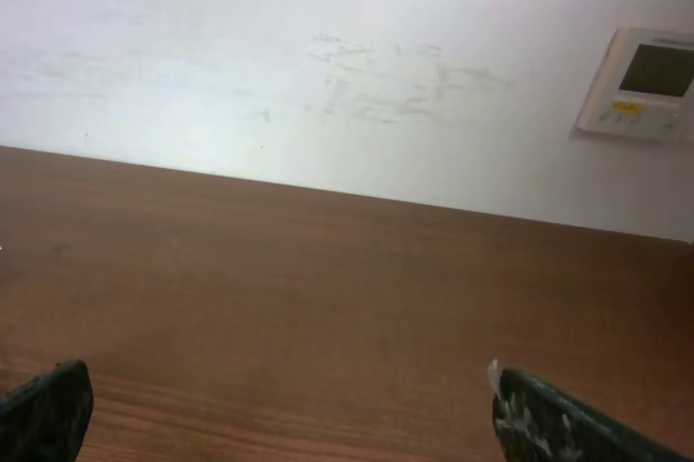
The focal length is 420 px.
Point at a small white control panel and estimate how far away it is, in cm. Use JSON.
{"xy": [649, 84], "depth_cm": 51.9}
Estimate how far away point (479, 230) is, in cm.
57.3
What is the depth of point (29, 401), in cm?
7.3
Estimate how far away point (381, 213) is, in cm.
58.3
